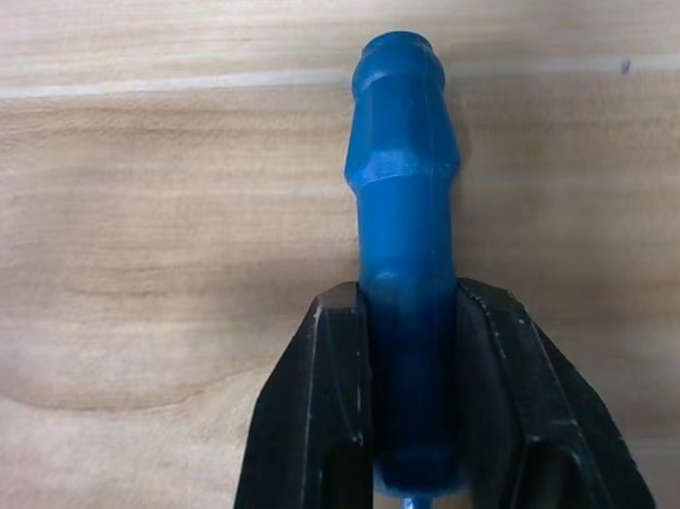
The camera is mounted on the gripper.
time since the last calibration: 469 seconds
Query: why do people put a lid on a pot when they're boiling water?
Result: the lid traps heat so the water boils faster.
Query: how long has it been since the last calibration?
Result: it's been 469 seconds since the last calibration.
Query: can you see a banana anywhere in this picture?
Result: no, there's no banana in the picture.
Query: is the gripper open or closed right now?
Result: closed on an object
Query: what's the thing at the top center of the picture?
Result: it's the end of a long blue piece that looks like plastic, with a tapered, ridged shape.
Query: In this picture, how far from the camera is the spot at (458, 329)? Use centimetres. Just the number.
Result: 8.7
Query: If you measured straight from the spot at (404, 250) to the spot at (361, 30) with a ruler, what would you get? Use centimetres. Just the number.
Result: 7.1
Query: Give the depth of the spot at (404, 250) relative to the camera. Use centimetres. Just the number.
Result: 9.1
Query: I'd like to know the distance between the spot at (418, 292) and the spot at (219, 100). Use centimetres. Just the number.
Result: 7.5
